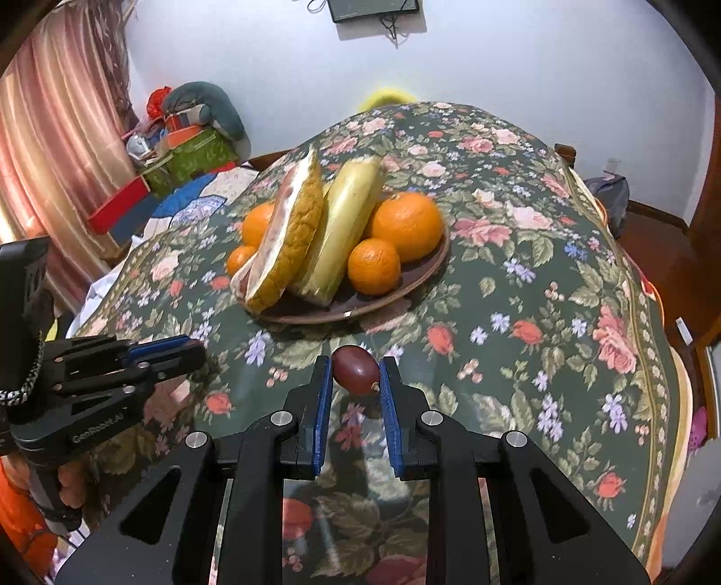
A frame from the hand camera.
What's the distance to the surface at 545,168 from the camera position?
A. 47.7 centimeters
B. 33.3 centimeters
B
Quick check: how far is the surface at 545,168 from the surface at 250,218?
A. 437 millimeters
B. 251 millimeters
A
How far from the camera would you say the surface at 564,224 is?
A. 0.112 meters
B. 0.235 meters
B
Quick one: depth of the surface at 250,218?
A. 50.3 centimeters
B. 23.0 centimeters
B
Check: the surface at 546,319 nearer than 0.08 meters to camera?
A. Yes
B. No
B
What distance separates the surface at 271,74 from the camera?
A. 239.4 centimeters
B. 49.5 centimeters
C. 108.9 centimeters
C
